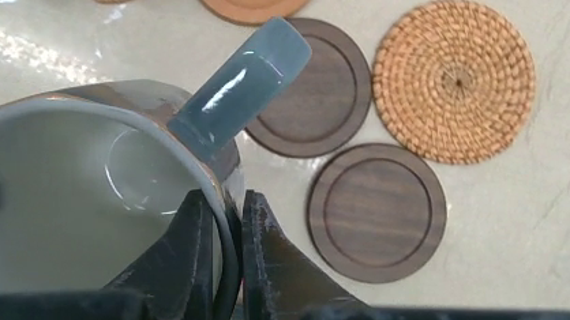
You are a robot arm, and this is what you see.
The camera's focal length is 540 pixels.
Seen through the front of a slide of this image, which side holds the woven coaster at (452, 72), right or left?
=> right
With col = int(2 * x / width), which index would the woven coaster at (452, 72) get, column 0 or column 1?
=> column 1
